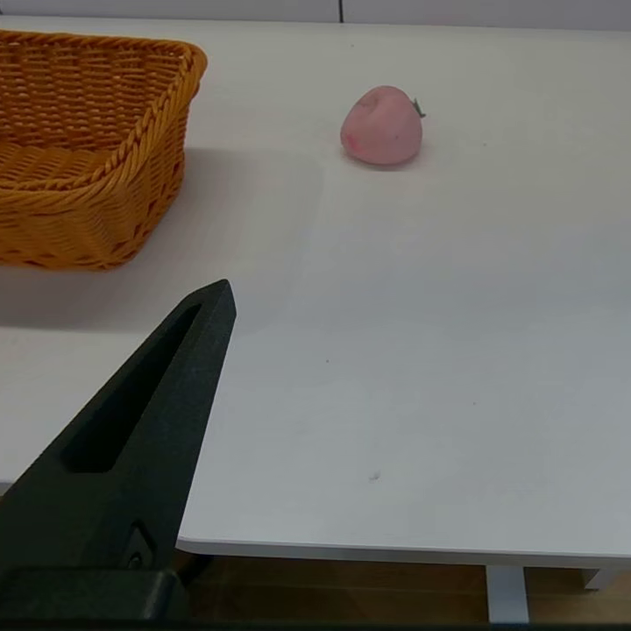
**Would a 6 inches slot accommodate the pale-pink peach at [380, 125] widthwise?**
yes

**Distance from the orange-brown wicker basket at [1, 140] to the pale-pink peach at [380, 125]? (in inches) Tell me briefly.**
~12 inches

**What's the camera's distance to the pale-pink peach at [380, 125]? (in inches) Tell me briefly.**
Looks like 16 inches.

